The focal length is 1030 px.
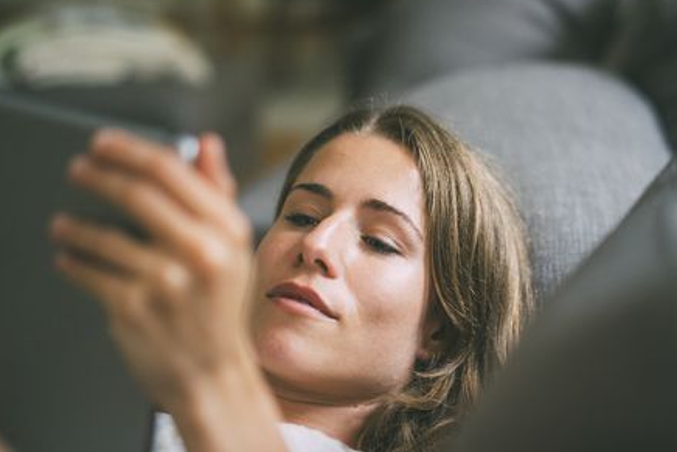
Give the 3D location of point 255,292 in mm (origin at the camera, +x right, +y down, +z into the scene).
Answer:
(-75, 60, 926)

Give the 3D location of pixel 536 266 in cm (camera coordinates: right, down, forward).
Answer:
(21, 4, 110)

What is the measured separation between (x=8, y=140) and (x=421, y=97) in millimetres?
792

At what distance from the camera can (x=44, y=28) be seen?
139 inches

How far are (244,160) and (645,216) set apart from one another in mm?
2721

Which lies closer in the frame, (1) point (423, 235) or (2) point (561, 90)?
(1) point (423, 235)

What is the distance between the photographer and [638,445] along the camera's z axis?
17.6 inches

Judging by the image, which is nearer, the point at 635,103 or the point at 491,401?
the point at 491,401

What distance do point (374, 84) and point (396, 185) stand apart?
1.25m

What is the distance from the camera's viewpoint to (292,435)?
80cm

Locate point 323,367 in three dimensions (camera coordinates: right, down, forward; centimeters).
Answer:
(-1, 12, 89)

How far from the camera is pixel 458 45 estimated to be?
215cm

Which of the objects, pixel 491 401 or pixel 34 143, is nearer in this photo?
pixel 491 401

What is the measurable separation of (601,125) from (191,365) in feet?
3.03

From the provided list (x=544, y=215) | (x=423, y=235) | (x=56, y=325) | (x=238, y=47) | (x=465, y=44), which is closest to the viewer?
(x=56, y=325)

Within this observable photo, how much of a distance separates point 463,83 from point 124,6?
6.15 meters

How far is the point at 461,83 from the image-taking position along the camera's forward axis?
4.82 feet

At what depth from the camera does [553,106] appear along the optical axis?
1.37m

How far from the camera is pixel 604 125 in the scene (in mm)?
1330

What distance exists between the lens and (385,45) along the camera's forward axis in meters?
2.33

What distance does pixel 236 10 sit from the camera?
788 centimetres

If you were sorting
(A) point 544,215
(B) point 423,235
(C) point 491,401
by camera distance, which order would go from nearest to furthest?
(C) point 491,401, (B) point 423,235, (A) point 544,215

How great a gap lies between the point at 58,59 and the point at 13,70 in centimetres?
14
